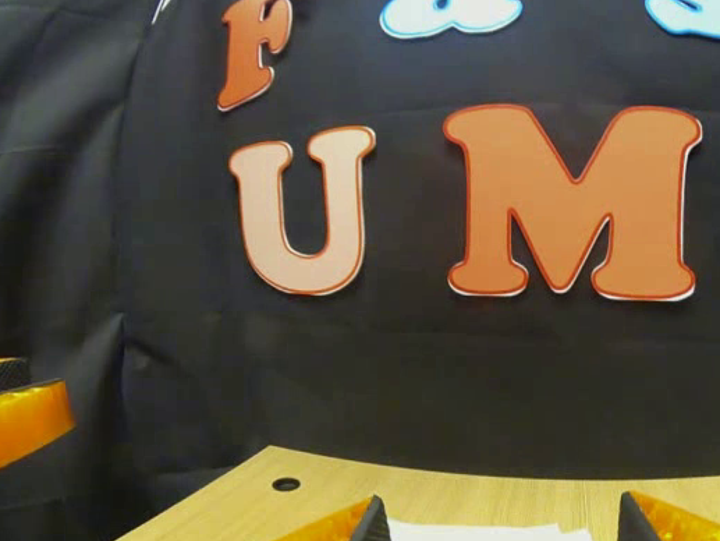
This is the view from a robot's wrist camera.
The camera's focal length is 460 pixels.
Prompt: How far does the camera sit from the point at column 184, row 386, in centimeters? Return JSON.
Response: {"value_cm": 86.6}

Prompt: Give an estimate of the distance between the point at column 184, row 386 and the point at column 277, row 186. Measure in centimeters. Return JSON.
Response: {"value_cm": 49.4}

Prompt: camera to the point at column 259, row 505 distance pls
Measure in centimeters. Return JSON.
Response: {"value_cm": 70.4}

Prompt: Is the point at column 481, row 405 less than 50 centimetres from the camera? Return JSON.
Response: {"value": false}

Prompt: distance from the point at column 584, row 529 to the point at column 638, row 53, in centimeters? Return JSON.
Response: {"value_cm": 82.7}

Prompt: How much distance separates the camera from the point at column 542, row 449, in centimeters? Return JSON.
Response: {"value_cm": 66.0}

